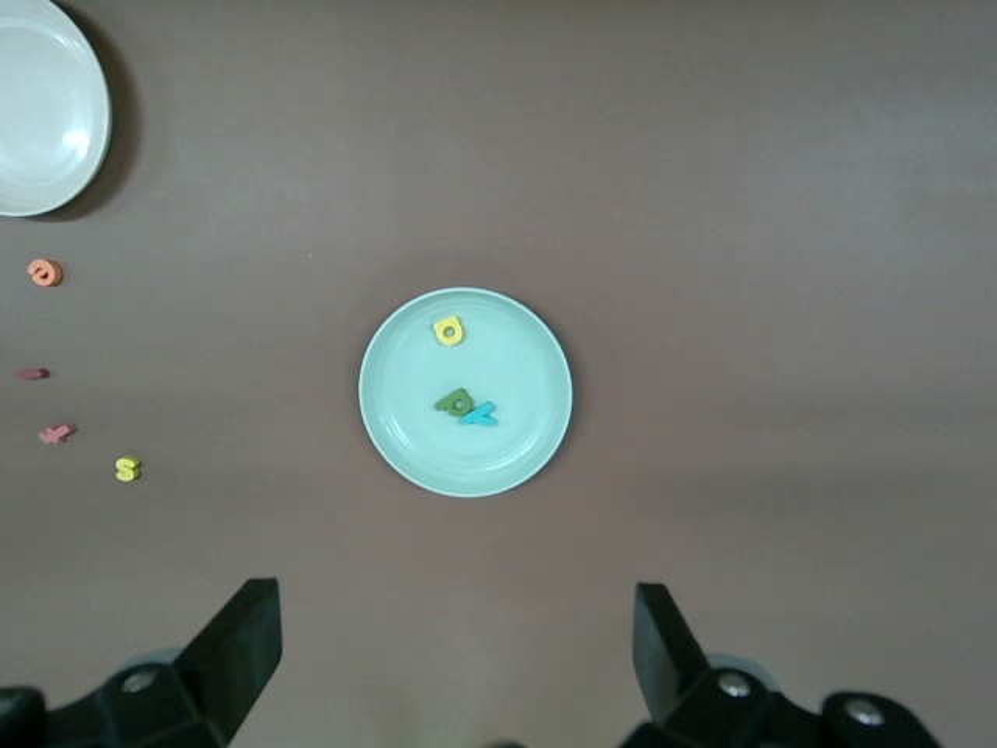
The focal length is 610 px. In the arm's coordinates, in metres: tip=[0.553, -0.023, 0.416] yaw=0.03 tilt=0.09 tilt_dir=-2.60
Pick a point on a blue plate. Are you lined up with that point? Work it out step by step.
Blue plate: pixel (507, 362)
Where the gripper would land: (519, 370)
Offset right in the picture ~ -0.012 m
Offset up in the picture ~ 0.007 m
Picture right, in the arm's axes = (cos(yaw), sin(yaw)) = (cos(0.03), sin(0.03)) = (1.000, 0.030)
Picture up, in the arm's axes = (-sin(yaw), cos(yaw)) = (-0.030, 1.000)
Move = offset right * picture right + offset up * picture up = -0.012 * (1.000, 0.030) + 0.007 * (-0.030, 1.000) = (-0.012, 0.007) m
Target = tip + move = (0.553, -0.023) + (-0.012, 0.007) = (0.541, -0.016) m
Distance to move = sqrt((-0.012)**2 + 0.007**2) = 0.014 m
Lined up (within 0.02 m)? 0.014 < 0.02, so yes
